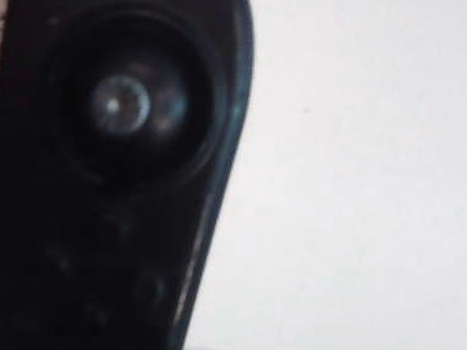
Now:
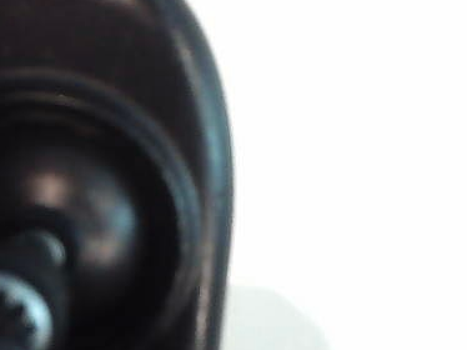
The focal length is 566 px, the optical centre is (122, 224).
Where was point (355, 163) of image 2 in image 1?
[328, 119]
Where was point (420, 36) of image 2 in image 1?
[381, 35]
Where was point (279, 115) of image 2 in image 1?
[280, 78]
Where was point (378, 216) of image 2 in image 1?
[340, 161]
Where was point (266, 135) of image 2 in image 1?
[270, 91]
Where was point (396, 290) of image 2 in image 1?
[347, 220]
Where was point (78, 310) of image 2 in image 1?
[141, 154]
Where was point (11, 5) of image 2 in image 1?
out of view
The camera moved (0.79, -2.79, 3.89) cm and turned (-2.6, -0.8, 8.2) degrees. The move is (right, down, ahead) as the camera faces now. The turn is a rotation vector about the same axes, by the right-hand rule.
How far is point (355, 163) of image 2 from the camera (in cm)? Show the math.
Match in image 1: (328, 119)
Lens distortion: small
Without the rotation = (328, 119) rotated by (2.6, 0.8, -8.2) degrees = (320, 62)
Disparity in y = 62 - 163 = -101 px
Pixels from centre = 62 - 224 = -162 px
Depth = (focal length · move down - pixels from centre · move ahead) / disparity = (566 · (-2.79) - (-162) · 3.89) / (-101) = (-1579.14 - (-630.18)) / (-101) = -948.96 / (-101) = 9.4 cm
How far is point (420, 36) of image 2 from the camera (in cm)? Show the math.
Match in image 1: (381, 35)
Lens distortion: small
Without the rotation = (381, 35) rotated by (2.6, 0.8, -8.2) degrees = (363, -32)
Disparity in y = -32 - 36 = -68 px
Pixels from centre = -32 - 224 = -256 px
Depth = (focal length · move down - pixels from centre · move ahead) / disparity = (566 · (-2.79) - (-256) · 3.89) / (-68) = (-1579.14 - (-995.84)) / (-68) = -583.3 / (-68) = 8.6 cm
